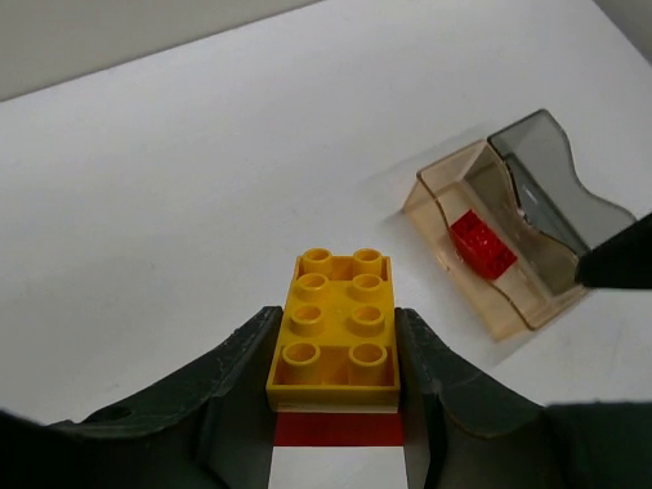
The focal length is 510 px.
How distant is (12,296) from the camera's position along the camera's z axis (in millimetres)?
390

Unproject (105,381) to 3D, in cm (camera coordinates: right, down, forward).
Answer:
(-16.2, 10.1, 37.6)

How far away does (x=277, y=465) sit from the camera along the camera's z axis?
0.37m

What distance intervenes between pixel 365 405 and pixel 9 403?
344 mm

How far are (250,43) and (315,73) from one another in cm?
7.1

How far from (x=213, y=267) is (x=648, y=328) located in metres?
0.41

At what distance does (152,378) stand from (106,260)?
10.3cm

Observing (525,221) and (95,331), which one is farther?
(525,221)

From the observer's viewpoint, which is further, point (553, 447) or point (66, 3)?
point (66, 3)

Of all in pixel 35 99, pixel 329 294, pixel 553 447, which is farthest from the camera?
pixel 35 99

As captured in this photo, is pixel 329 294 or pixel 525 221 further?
pixel 525 221

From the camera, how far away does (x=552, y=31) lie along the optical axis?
1.981 ft

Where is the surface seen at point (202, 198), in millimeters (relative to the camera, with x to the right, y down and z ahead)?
(-106, -39, 446)

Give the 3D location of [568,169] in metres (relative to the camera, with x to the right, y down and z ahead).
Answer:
(0.233, -0.072, 0.470)

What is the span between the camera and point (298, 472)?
37.1 cm

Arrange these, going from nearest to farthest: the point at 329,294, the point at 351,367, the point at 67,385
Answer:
1. the point at 351,367
2. the point at 329,294
3. the point at 67,385

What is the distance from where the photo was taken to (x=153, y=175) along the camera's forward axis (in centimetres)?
44.7

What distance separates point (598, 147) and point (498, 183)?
7.12 inches

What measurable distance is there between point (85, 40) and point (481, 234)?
0.38m

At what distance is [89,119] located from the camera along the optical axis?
45.8 cm

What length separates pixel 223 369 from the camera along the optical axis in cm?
9.7

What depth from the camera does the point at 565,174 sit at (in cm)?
47.6

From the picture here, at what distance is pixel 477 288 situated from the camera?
0.45m
